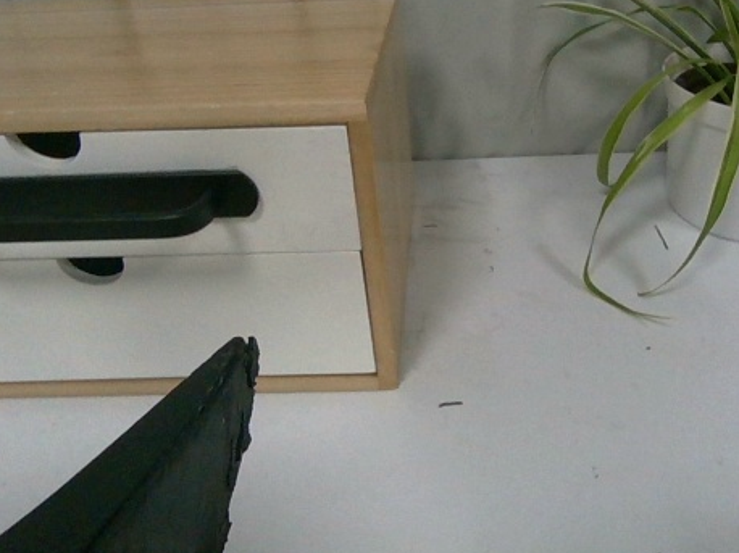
the drawer at (37, 324) distance along gripper axis ... 23 cm
lateral gap to the handle at (144, 205) ... left by 16 cm
the drawer at (37, 324) side relative to gripper (left/right) ... left
end effector to the handle at (144, 205) axial ... 20 cm
